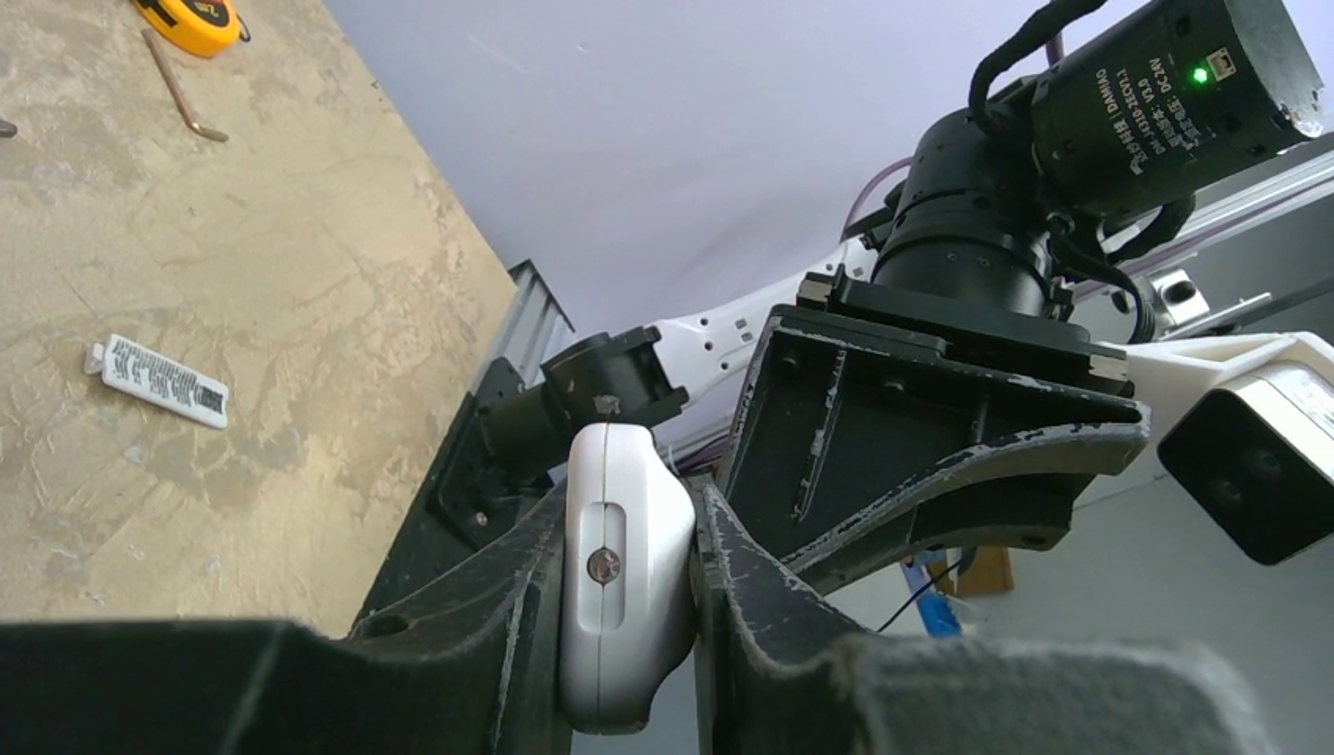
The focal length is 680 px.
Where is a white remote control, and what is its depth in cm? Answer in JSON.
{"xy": [626, 606], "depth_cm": 9.7}
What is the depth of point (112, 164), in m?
0.31
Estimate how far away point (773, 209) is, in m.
0.72
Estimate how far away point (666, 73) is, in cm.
65.2
